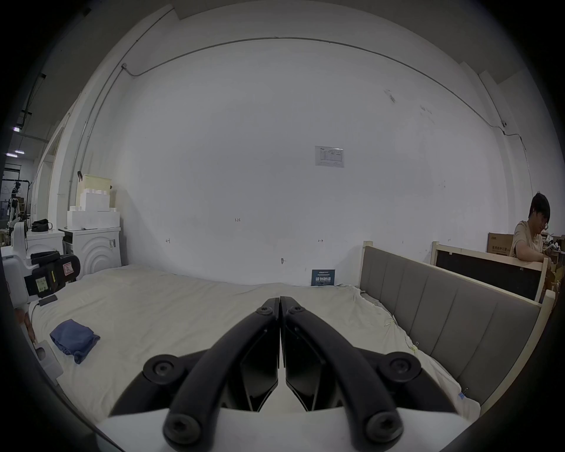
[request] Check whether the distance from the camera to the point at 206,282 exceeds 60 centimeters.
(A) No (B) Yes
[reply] (B) Yes
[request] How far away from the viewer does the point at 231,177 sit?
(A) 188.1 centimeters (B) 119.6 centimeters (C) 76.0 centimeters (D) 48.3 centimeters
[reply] (B) 119.6 centimeters
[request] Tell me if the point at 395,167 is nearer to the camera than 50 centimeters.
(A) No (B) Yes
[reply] (A) No
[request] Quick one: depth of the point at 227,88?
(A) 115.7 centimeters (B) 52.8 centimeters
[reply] (A) 115.7 centimeters
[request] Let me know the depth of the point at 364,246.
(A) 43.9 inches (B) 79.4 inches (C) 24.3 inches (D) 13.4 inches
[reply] (A) 43.9 inches
